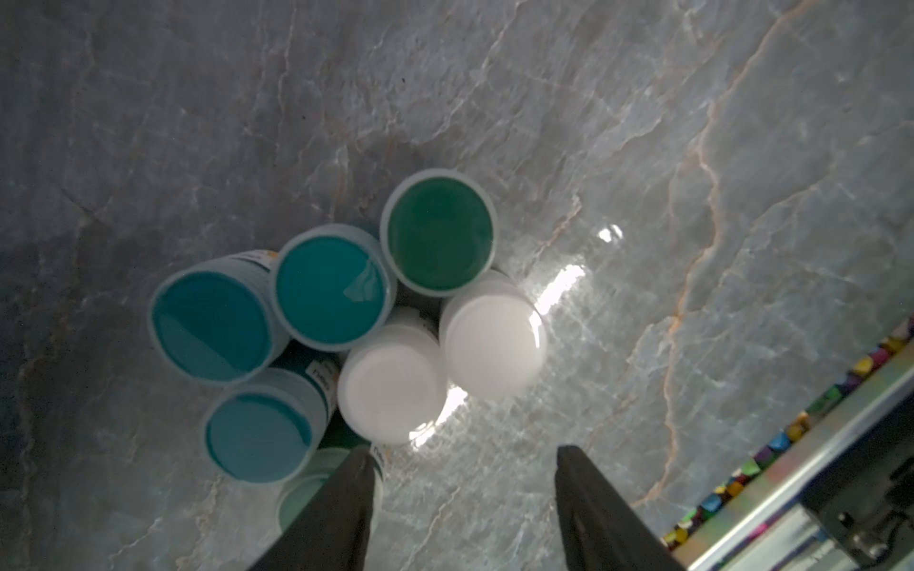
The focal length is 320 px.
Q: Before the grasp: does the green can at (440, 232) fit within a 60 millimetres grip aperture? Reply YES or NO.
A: YES.
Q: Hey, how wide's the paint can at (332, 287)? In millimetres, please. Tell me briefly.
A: The width of the paint can at (332, 287) is 33 millimetres.
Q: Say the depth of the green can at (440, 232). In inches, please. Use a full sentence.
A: The camera sees the green can at (440, 232) at a depth of 3.5 inches.
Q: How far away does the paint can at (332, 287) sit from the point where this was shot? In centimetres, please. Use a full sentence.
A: In camera coordinates, the paint can at (332, 287) has a depth of 8.8 centimetres.
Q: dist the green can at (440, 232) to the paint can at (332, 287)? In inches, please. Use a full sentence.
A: From the green can at (440, 232) to the paint can at (332, 287) it is 1.3 inches.
